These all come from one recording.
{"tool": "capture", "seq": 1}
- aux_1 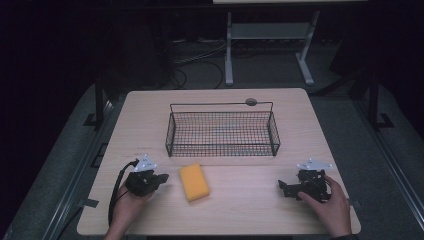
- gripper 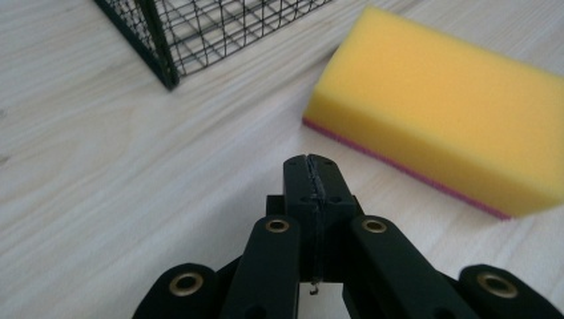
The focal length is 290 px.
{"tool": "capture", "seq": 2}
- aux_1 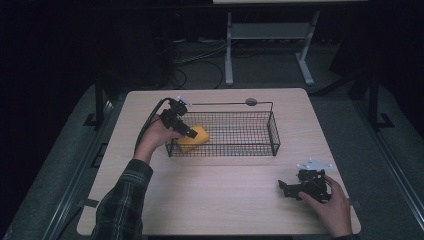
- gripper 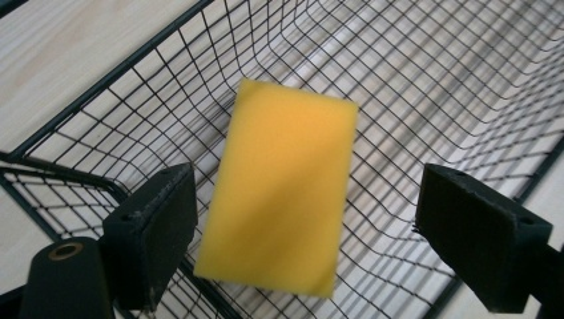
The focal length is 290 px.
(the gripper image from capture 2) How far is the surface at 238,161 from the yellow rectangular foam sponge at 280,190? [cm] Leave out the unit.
2.6
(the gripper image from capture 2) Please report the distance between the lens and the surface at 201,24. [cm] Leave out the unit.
19.9
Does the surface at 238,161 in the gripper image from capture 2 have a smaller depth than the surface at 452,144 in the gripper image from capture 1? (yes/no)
No
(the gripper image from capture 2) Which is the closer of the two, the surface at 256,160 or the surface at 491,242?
surface at 491,242
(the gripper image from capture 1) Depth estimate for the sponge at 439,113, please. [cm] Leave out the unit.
12.5
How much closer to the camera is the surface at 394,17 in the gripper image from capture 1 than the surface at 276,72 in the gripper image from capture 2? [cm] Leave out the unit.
4.6
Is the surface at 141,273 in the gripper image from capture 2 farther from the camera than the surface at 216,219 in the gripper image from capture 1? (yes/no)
No
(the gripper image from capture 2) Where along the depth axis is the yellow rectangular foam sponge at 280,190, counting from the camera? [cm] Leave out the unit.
14.7
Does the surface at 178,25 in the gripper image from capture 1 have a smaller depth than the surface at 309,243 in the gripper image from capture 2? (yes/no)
No
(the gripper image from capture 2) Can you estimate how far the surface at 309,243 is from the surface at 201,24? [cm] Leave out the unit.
16.2
